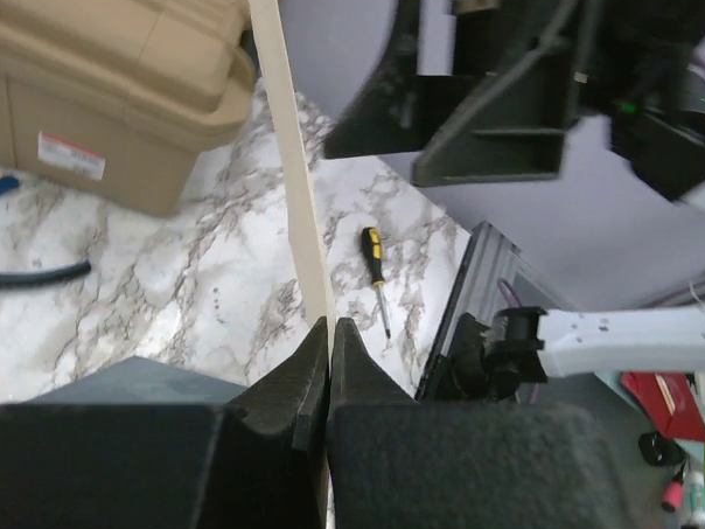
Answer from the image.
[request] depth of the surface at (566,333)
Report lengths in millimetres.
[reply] 475
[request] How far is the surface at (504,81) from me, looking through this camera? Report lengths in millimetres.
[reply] 208
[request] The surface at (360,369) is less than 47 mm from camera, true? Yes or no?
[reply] No.
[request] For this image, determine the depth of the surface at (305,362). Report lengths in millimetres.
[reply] 102
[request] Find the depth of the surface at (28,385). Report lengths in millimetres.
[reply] 383
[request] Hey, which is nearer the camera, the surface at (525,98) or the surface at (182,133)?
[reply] surface at (525,98)
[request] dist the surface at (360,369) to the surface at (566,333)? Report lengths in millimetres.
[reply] 441
